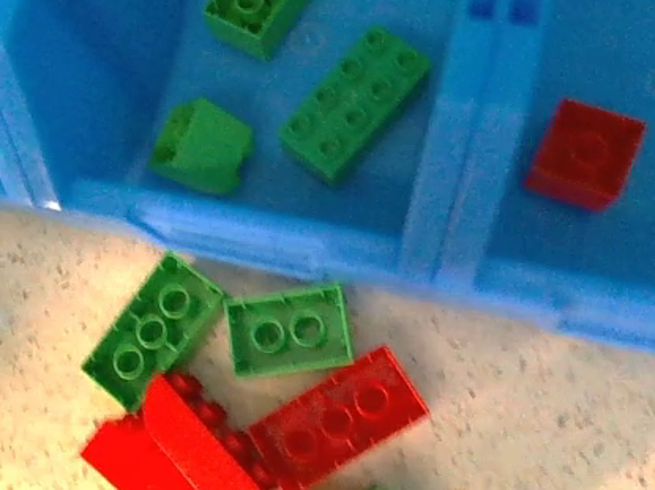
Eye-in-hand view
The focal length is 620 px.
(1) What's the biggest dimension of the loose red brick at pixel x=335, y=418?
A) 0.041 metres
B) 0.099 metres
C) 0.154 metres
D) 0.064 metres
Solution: D
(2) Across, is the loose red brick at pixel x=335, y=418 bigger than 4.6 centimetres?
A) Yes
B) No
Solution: B
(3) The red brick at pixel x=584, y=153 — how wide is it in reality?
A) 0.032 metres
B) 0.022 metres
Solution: A
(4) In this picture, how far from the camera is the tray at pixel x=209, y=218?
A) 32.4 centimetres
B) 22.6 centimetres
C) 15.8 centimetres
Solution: B
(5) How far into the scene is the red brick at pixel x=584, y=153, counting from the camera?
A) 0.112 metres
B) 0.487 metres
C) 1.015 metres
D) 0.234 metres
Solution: D
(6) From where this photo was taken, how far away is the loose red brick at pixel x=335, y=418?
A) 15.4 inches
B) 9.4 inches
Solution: B
